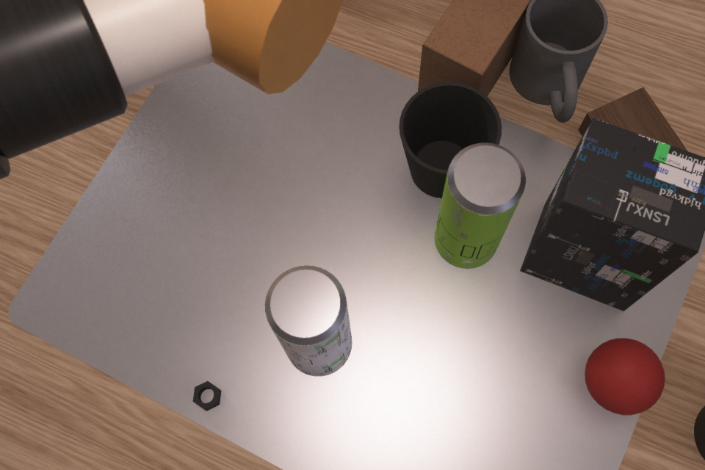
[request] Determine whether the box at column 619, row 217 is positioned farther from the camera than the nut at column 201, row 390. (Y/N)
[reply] N.
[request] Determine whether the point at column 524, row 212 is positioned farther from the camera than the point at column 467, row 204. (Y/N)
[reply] Y.
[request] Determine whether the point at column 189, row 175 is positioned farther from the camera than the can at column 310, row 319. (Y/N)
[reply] Y.
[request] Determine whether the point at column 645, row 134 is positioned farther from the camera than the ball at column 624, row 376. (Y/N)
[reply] Y.
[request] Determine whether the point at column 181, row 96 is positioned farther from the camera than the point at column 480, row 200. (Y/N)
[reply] Y.
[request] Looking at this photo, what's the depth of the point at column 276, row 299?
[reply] About 50.5 centimetres.
